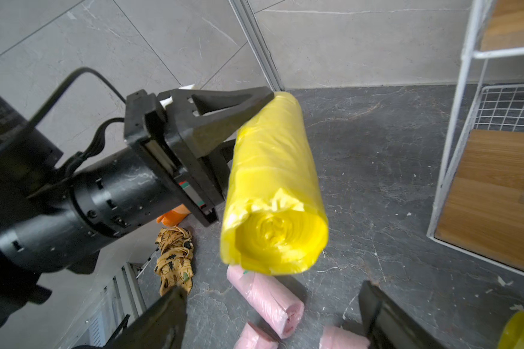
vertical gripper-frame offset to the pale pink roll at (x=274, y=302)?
Down by 178 mm.

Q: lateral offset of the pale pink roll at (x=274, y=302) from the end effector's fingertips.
Left by 5 mm.

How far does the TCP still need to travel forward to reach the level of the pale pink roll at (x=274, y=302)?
114 mm.

